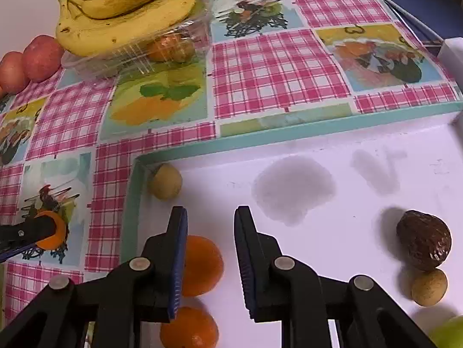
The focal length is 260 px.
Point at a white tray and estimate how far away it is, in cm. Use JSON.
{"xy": [431, 158], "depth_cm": 15.6}
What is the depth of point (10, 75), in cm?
36.0
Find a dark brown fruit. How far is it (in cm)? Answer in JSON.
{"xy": [424, 236], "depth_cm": 11.3}
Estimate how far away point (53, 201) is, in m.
0.24
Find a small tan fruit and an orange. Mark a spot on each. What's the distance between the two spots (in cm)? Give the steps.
Small tan fruit: pixel (166, 181), depth: about 19.4 cm
Orange: pixel (190, 337), depth: about 12.2 cm
Difference in the image plane: about 8.5 cm
Depth difference = 19.4 - 12.2 = 7.2 cm
Total distance = sqrt(difference in the image plane^2 + depth difference^2) = sqrt(8.5^2 + 7.2^2) = 11.1 cm
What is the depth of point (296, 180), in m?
0.18
